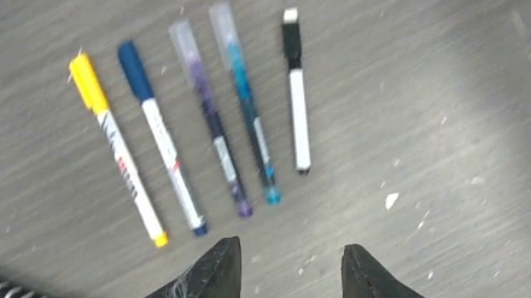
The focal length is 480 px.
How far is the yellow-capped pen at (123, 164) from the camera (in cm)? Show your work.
True size ≈ 14.0 cm
Edges: (76, 57), (160, 247)
Size in the image = sqrt((160 - 76)^2 + (247 - 57)^2) = 208 px
Distance from the camera = focal length * true size / size in the image = 480 * 14.0 / 208 = 32.3 cm
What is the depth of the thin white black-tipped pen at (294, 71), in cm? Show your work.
True size ≈ 11.2 cm
Edges: (289, 8), (303, 174)
Size in the image = sqrt((303 - 289)^2 + (174 - 8)^2) = 167 px
Distance from the camera = focal length * true size / size in the image = 480 * 11.2 / 167 = 32.2 cm
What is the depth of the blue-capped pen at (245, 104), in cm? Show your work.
True size ≈ 14.1 cm
Edges: (218, 4), (272, 203)
Size in the image = sqrt((272 - 218)^2 + (203 - 4)^2) = 206 px
Distance from the camera = focal length * true size / size in the image = 480 * 14.1 / 206 = 32.9 cm
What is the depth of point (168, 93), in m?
0.328
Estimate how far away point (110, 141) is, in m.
0.323
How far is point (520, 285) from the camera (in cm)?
34.8
